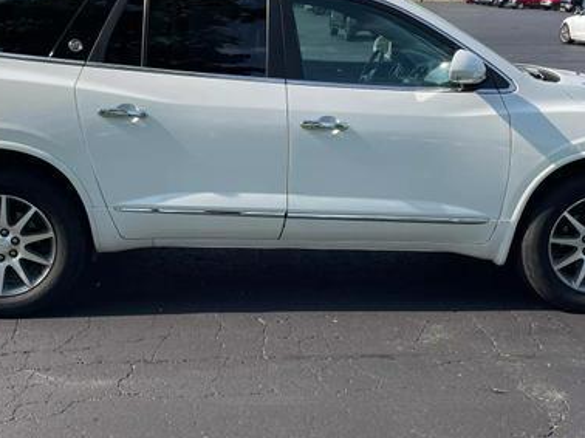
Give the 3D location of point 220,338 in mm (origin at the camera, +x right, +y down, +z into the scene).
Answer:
(-377, 622, 4168)

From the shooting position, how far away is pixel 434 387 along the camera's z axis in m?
3.70

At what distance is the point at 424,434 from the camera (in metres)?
3.31

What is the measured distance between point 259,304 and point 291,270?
60cm

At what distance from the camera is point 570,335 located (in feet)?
14.2

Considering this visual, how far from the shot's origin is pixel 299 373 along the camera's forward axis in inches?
150

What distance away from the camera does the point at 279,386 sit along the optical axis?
3687mm

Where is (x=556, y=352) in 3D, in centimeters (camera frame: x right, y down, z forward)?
(135, 68, 411)

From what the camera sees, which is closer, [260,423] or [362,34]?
[260,423]

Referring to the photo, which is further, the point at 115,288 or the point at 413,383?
the point at 115,288

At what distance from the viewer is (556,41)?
27.5 metres

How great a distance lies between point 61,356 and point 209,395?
2.78 feet

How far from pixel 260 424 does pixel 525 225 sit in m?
1.98

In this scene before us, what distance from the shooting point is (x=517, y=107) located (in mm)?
4256

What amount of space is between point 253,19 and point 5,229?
1748 millimetres

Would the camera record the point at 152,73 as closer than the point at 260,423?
No

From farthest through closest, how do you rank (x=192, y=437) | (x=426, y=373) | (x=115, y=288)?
1. (x=115, y=288)
2. (x=426, y=373)
3. (x=192, y=437)

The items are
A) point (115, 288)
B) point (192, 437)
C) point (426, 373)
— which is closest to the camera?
point (192, 437)

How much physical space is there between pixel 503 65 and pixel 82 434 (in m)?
2.88

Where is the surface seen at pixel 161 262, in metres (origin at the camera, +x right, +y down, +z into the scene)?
(-0.87, 0.29, 5.26)

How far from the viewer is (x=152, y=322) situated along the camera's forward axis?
171 inches

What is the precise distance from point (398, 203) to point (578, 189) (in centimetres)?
100

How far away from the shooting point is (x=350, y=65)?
4.26 meters
